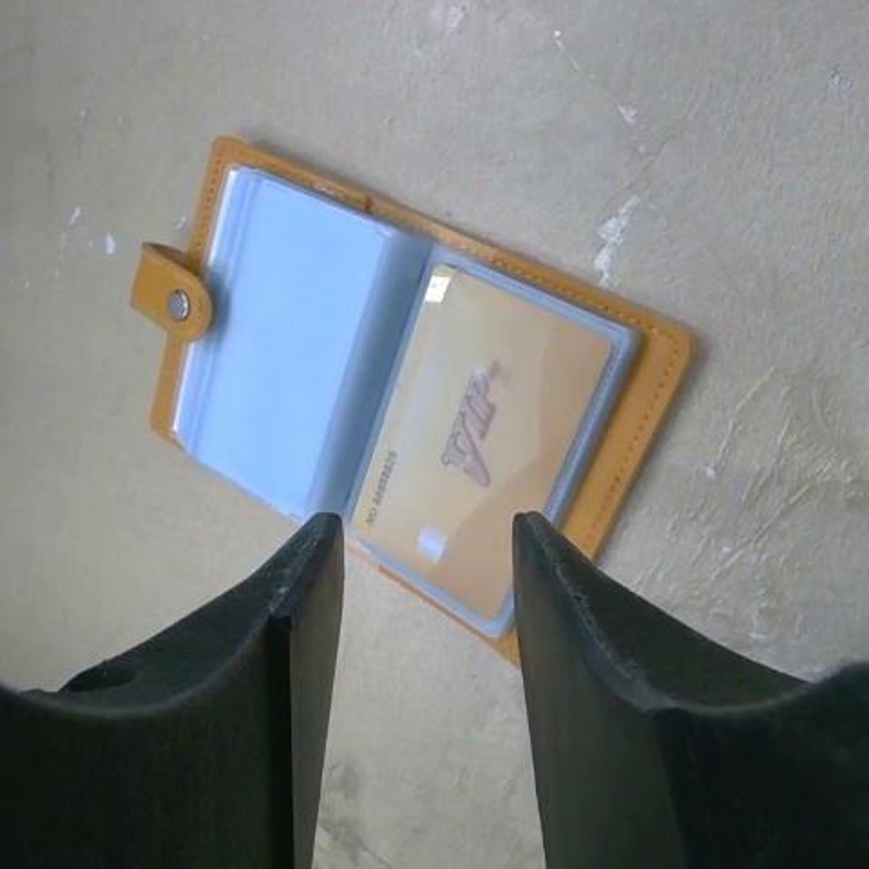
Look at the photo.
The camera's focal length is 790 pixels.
Q: Edge to edge, how wide is the gold credit card?
(1) 5.3 cm
(2) 18.0 cm
(3) 33.3 cm
(4) 9.7 cm
A: (1) 5.3 cm
Q: The gold credit card length?
(1) 16.8 cm
(2) 8.4 cm
A: (2) 8.4 cm
